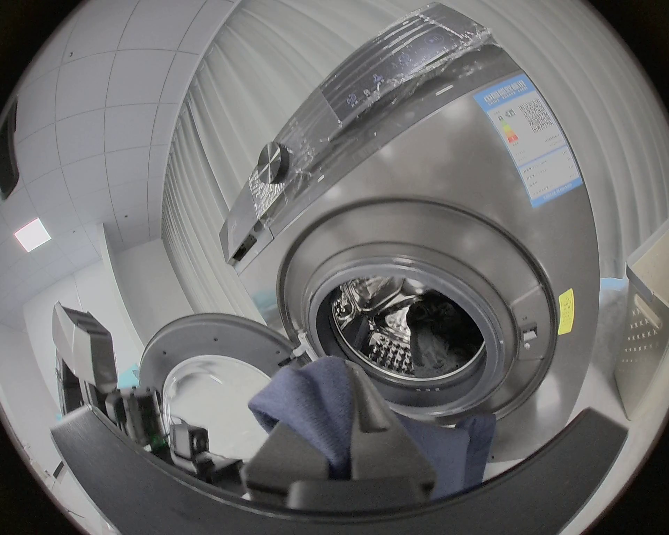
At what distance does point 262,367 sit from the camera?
12.79 inches

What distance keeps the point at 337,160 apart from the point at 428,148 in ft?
0.311

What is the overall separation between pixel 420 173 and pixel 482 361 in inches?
11.91

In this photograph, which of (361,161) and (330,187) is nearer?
(361,161)

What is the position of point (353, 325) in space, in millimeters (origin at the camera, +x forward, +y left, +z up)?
(585, -63, -193)

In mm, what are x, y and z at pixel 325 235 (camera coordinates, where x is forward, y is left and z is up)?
(244, 13, 43)

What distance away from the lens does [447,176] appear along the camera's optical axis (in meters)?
0.136

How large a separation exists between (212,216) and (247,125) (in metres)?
0.860

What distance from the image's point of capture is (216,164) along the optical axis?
3.625 feet

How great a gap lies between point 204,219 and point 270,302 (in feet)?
5.389

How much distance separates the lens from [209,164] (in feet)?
3.791

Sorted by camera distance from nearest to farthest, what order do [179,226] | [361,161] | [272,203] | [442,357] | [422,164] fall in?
[422,164] < [361,161] < [272,203] < [442,357] < [179,226]

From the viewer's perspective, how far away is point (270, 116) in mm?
761

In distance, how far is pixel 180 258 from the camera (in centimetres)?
249.2

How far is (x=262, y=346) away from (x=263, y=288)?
12.0 cm

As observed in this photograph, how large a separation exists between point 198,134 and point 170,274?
3.303 metres

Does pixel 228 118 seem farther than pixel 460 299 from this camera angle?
Yes

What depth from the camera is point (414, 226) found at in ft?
0.584

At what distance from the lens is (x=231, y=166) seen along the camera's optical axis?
3.353ft

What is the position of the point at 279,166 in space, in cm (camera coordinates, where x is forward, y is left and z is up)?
(20.8, 7.0, 12.9)

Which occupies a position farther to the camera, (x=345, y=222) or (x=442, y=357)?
(x=442, y=357)

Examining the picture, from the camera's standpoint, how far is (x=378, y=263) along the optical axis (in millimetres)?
213

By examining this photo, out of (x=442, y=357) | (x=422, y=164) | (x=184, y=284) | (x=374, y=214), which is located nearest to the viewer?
(x=422, y=164)
